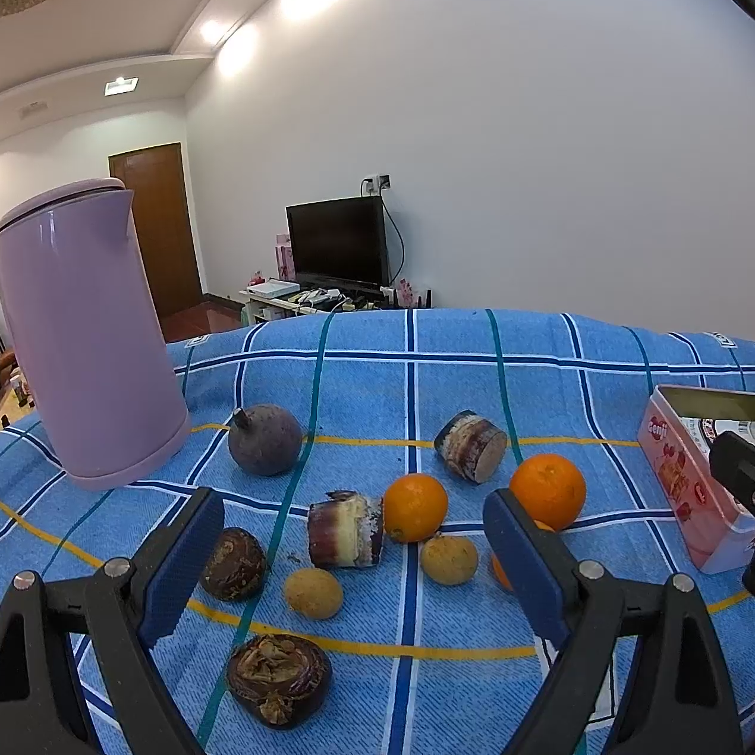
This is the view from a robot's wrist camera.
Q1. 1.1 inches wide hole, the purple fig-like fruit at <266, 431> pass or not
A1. Nope.

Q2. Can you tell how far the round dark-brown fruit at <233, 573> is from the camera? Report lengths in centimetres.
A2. 15.3 centimetres.

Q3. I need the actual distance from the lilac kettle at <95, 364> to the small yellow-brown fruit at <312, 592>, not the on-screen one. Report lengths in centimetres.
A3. 20.7 centimetres.

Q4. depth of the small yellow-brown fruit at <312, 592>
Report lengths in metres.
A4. 0.146 metres.

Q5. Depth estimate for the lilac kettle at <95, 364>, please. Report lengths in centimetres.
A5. 21.2 centimetres.

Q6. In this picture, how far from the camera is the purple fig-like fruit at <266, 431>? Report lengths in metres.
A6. 0.230 metres.

